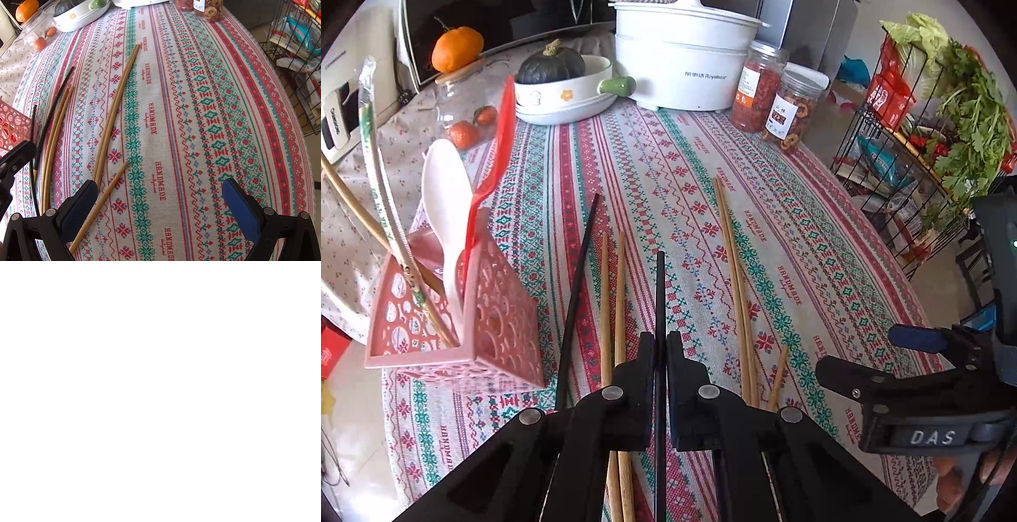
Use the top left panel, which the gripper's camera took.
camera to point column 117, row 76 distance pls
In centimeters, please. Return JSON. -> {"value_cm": 20.4}
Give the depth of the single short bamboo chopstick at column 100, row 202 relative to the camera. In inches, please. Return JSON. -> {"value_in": 5.8}
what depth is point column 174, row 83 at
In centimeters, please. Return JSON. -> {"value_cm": 18.4}
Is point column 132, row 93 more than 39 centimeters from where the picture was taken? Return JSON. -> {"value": false}
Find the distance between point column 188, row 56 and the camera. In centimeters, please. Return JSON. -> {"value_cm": 19.7}
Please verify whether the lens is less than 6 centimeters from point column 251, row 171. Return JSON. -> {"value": false}
